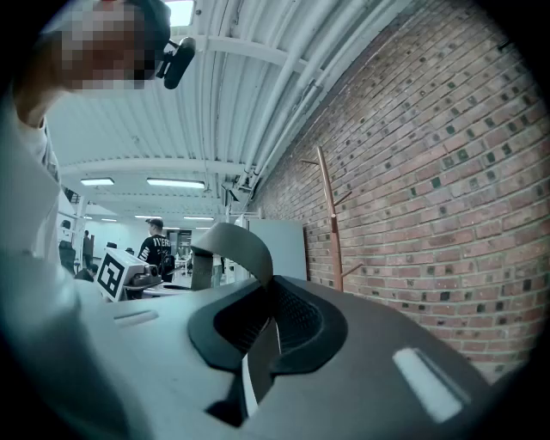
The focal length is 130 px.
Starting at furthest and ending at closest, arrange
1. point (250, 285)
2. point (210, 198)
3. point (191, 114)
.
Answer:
point (210, 198) → point (191, 114) → point (250, 285)

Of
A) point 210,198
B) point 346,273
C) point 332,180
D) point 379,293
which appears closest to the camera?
point 346,273

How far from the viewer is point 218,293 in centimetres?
7.4

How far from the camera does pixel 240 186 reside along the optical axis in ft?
8.960

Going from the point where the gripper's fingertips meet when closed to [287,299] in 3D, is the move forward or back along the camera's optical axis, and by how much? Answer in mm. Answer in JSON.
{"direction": "back", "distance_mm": 23}

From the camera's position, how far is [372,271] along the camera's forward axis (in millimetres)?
584

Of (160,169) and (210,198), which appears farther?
(210,198)

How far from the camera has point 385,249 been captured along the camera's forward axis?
534 millimetres

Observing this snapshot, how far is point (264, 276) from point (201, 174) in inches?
130.74

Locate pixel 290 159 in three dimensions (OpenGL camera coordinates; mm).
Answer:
(189, 709, -1548)

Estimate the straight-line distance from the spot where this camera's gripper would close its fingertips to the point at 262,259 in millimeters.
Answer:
18

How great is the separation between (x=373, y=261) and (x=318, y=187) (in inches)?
27.57

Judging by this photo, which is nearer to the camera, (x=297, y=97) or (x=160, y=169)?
(x=297, y=97)

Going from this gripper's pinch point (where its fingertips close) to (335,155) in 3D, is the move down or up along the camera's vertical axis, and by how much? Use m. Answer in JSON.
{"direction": "up", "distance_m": 0.502}

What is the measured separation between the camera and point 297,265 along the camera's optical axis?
3.357 feet

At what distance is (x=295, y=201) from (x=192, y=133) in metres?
1.906

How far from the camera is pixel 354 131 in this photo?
2.282ft

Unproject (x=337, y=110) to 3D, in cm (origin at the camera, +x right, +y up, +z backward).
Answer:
(49.1, 84.2, -80.8)

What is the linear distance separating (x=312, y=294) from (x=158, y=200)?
5069 mm

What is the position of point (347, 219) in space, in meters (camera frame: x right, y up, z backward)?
(0.466, -0.025, -0.778)

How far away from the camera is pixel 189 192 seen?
3.359 metres

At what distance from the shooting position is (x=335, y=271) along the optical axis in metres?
0.445

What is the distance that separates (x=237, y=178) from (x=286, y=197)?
1898 millimetres

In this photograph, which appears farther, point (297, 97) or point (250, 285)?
point (297, 97)

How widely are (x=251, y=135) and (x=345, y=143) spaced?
1559 mm

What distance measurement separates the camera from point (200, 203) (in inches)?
144.54

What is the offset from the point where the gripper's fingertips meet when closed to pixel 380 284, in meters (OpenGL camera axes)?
(0.560, -0.314, -0.421)
